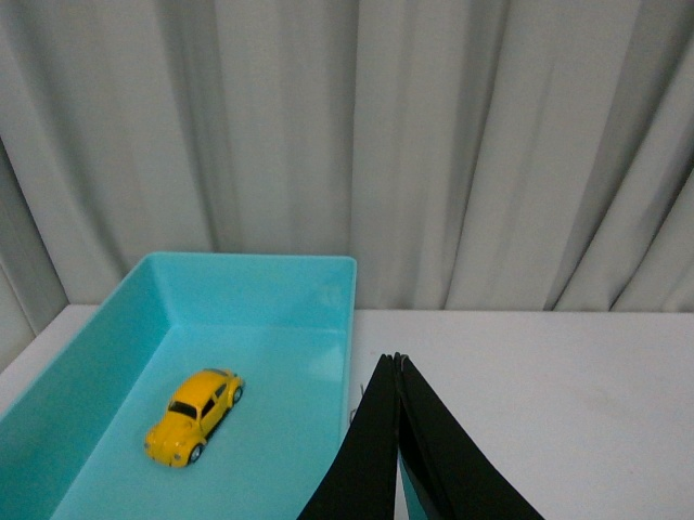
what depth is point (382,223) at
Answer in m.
0.497 meters.
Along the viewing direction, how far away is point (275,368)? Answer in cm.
47.9 centimeters.
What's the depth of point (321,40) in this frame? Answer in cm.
39.2 centimeters.
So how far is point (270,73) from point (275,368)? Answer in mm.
305 millimeters.
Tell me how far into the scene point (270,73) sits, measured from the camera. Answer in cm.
40.5 centimeters.
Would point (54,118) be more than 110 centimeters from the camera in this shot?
No.
